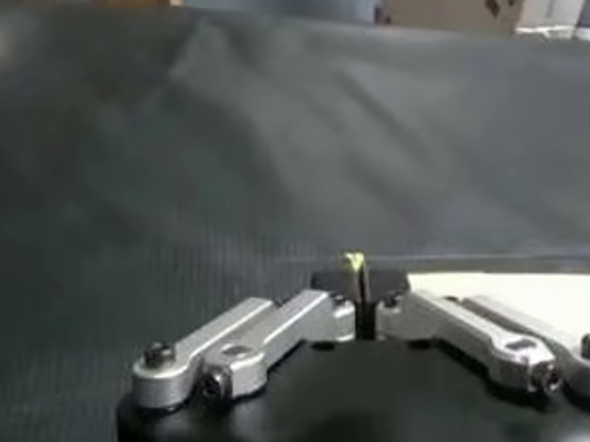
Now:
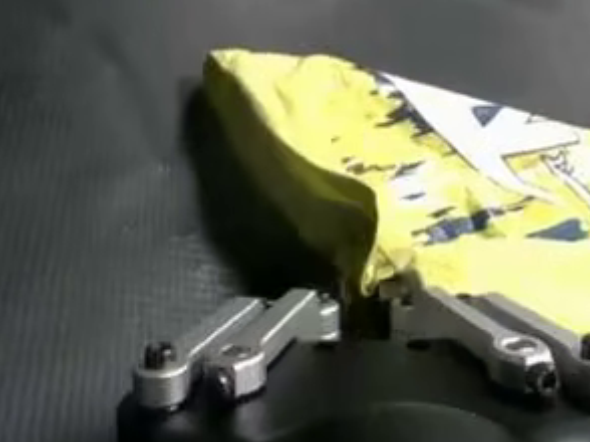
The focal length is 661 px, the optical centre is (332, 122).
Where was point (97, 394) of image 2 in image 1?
out of view
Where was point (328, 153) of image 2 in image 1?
out of view
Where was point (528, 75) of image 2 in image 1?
out of view
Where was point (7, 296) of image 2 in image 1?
out of view
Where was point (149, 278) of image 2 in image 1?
out of view
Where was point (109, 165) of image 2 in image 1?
out of view
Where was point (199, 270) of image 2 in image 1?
out of view
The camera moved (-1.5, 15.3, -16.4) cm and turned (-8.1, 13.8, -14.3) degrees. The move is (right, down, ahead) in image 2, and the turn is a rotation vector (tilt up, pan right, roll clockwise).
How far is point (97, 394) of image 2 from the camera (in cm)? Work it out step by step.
Match in image 1: out of view, so can't triangulate
Depth by eye: about 17.6 cm
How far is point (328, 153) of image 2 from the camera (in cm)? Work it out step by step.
Match in image 1: out of view, so can't triangulate
Depth by eye: about 27.2 cm
